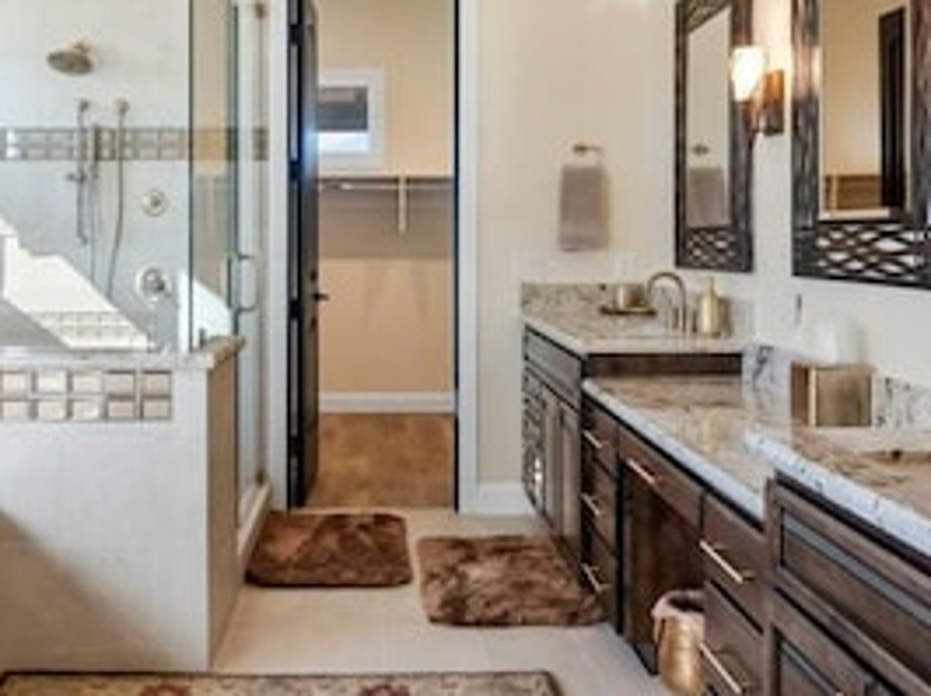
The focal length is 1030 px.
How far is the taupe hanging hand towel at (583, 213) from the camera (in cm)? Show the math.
Opposite edges: (582, 163), (582, 252)
Actual size ≈ 39.1 cm
Apparent size = 252 - 163 = 89 px
Distance = focal length * actual size / apparent size = 1030 * 39.1 / 89 = 452.5 cm
